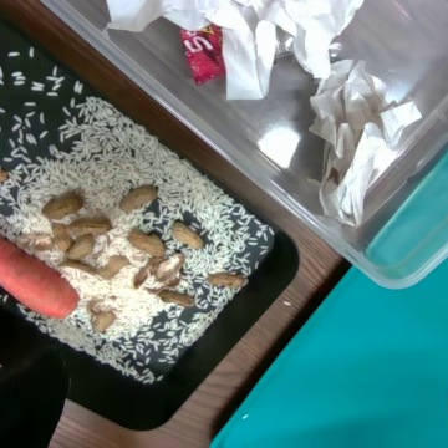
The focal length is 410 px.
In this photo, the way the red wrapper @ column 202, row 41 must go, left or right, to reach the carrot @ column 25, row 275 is left.
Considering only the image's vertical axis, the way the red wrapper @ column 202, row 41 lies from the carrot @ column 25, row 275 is up.
